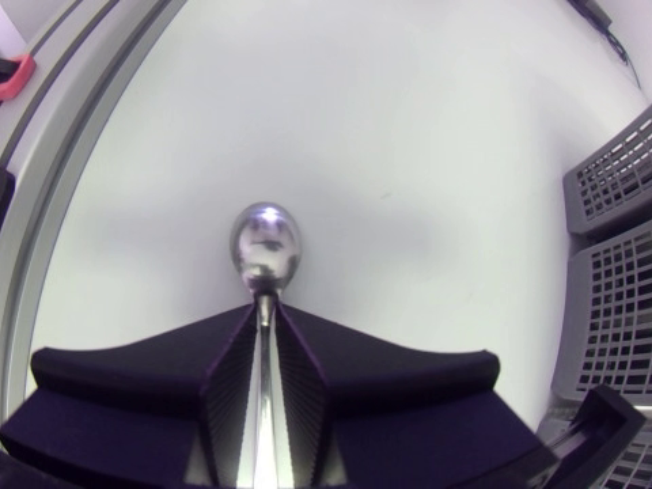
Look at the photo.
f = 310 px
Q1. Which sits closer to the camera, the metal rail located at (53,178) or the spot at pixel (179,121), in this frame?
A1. The metal rail located at (53,178) is nearer the lens.

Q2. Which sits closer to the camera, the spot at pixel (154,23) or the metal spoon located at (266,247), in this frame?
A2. The metal spoon located at (266,247) is nearer the lens.

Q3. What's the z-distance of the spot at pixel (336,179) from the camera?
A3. Estimated at 5.5 inches.

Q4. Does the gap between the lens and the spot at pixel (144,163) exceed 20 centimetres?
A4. No

